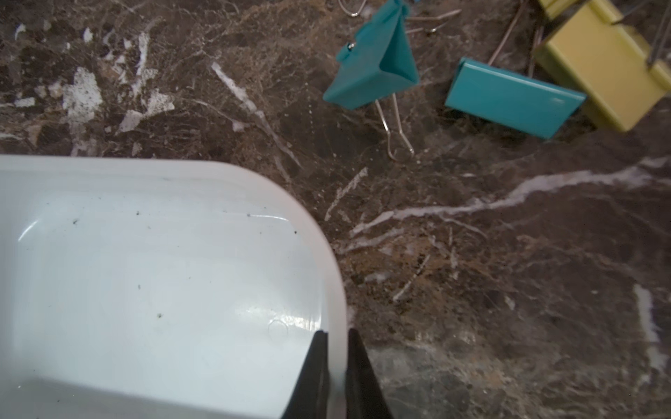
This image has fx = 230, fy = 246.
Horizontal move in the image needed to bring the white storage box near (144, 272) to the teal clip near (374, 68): right.
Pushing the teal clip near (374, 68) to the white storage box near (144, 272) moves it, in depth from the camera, farther
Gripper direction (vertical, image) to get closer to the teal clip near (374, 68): up.
